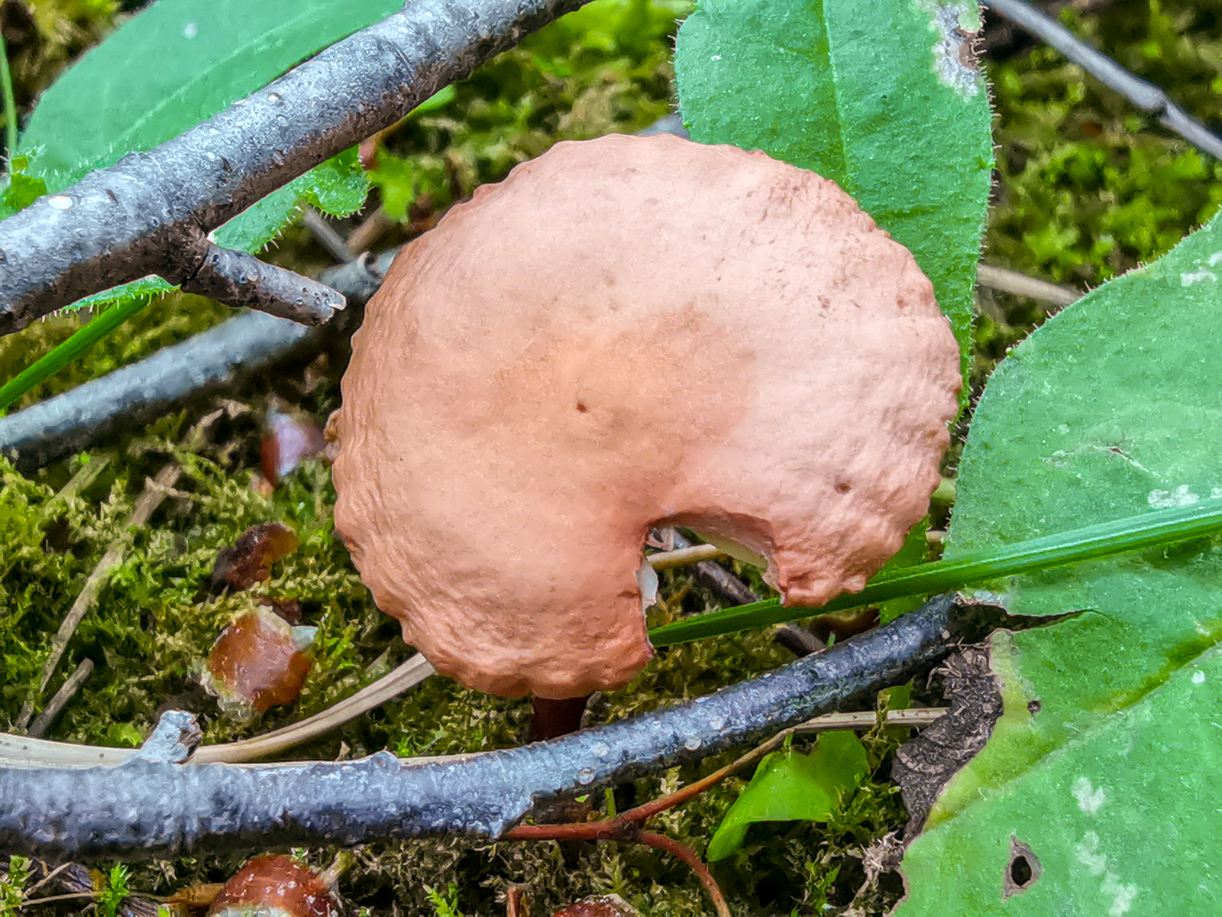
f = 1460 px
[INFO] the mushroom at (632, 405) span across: 1.7 inches
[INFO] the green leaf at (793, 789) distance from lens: 4.4 inches
